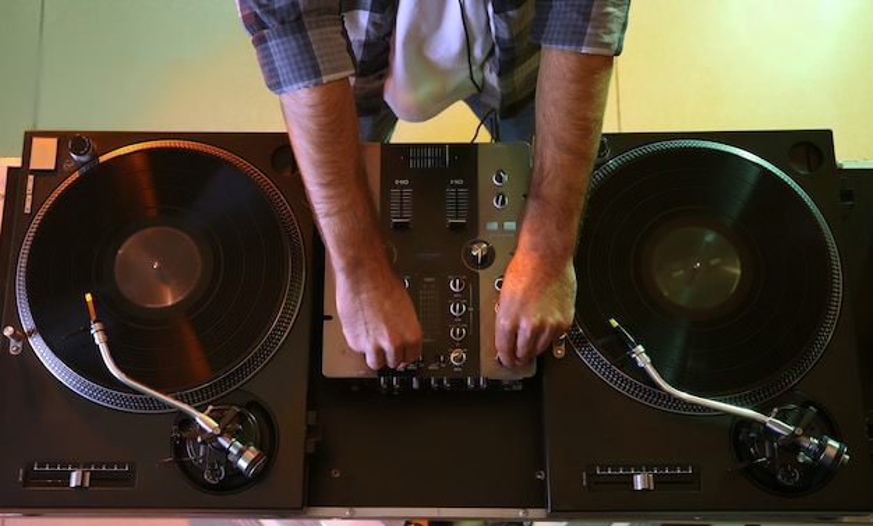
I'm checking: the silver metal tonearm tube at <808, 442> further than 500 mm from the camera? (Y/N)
Y
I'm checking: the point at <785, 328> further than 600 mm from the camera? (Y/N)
Y
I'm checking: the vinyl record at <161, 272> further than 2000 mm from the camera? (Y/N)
N
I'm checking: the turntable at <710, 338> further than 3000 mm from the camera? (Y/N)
N
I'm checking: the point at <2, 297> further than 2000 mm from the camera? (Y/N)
N
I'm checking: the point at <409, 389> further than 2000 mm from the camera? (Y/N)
N
